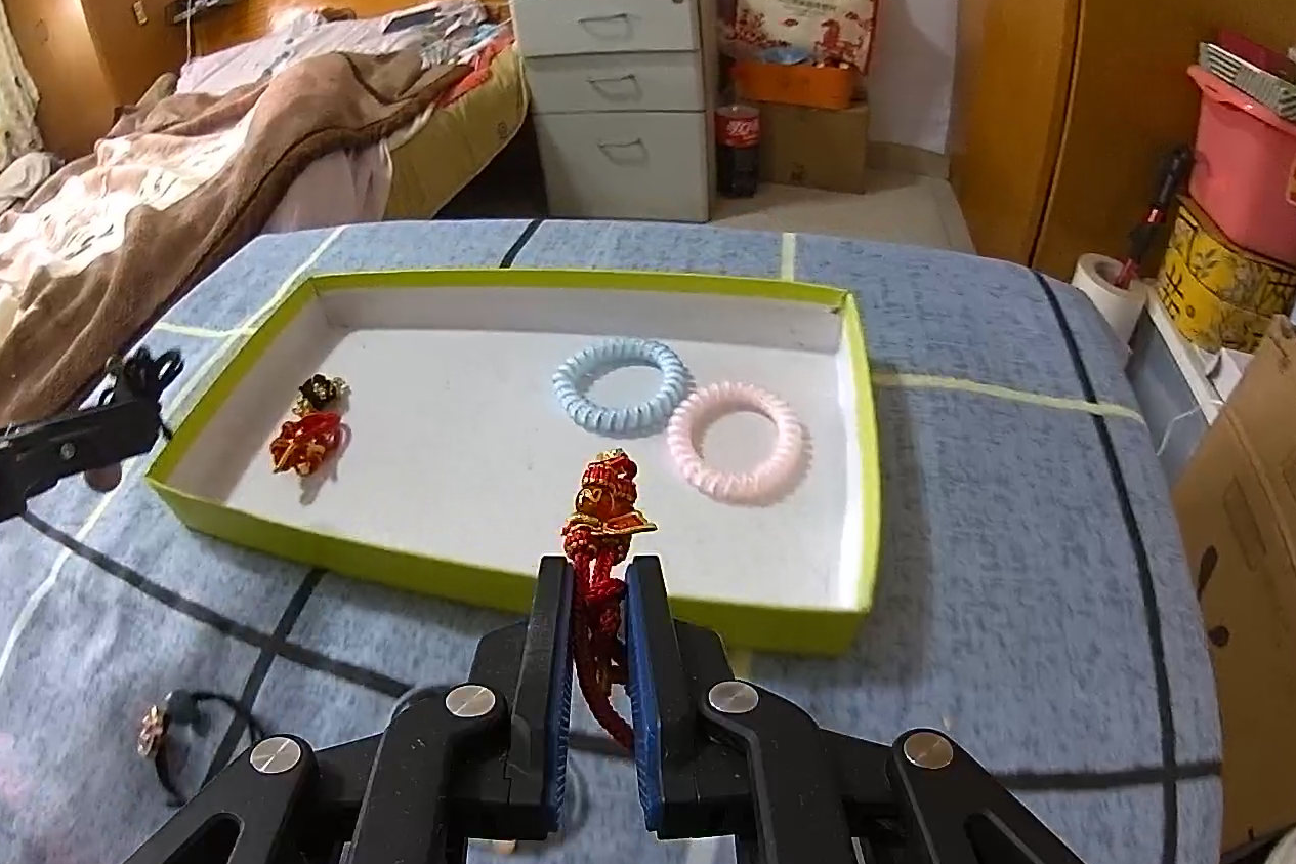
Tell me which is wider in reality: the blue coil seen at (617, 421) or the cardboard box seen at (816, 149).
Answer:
the cardboard box
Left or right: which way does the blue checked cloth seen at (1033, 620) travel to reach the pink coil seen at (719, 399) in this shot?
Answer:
left
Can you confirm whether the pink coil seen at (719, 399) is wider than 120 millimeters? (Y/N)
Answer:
N
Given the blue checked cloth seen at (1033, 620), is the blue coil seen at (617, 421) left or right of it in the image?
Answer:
left
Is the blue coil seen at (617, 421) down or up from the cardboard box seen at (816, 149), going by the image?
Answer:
down
